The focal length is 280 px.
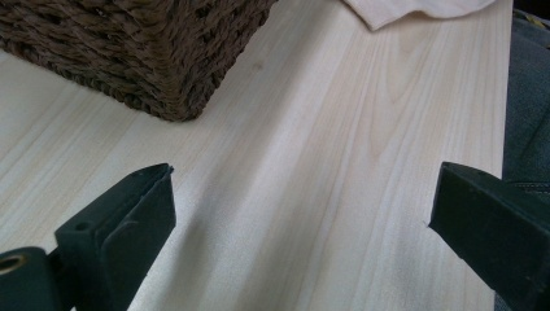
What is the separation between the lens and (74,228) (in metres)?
0.055

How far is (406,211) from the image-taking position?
137 mm

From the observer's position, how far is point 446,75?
0.179 metres

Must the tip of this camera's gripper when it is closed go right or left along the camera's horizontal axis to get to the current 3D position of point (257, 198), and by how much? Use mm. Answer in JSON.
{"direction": "left", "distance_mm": 18}

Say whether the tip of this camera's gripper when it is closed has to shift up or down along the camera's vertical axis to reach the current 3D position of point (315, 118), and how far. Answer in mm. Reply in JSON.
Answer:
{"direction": "up", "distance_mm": 26}

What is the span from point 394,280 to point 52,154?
16.3 centimetres

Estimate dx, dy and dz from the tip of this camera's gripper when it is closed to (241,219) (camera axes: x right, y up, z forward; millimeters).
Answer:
(-25, -22, 12)

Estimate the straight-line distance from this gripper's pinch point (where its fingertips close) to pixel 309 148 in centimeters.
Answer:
3.4

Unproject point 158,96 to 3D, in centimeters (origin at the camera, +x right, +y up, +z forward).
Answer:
(-4.9, 2.5, 11.9)

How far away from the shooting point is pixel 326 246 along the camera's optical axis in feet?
0.410

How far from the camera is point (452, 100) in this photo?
6.72 inches

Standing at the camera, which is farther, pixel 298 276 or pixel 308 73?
pixel 308 73

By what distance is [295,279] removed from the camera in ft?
0.386

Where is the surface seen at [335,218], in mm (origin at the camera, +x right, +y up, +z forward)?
(29, -30, 131)

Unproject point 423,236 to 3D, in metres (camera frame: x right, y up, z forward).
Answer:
(0.072, -0.039, 0.133)

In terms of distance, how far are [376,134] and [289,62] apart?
0.064m

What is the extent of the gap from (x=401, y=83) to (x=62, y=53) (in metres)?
0.177

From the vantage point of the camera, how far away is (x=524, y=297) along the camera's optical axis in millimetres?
62

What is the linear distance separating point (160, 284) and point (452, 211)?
107 mm

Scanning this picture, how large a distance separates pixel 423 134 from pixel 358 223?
6.8 centimetres

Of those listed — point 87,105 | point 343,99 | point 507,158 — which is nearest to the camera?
point 87,105

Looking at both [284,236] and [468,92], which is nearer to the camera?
[284,236]

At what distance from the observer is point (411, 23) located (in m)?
0.194

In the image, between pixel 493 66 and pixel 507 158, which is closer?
pixel 493 66

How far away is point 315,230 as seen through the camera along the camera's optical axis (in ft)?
0.418

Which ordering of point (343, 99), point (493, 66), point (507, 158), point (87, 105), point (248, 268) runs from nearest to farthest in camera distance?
point (248, 268) < point (87, 105) < point (343, 99) < point (493, 66) < point (507, 158)

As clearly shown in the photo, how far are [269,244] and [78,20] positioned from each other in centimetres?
11.0
